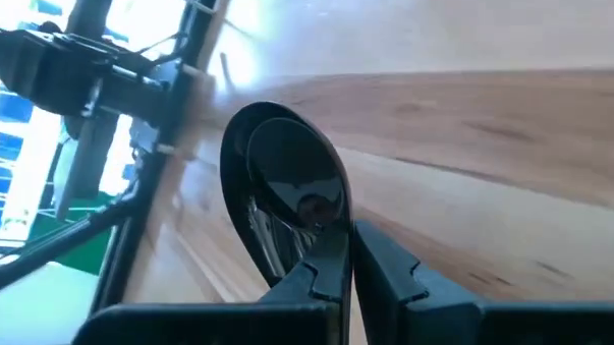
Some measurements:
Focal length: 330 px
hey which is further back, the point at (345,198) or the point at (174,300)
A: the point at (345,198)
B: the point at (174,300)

B

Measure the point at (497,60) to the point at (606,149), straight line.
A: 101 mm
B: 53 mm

B

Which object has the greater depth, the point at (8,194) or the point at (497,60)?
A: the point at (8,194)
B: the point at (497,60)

A

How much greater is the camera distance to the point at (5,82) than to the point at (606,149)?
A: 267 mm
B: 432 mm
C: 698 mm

A

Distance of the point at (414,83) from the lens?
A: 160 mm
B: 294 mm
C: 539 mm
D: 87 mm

A

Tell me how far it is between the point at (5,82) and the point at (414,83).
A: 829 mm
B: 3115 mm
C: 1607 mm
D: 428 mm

D

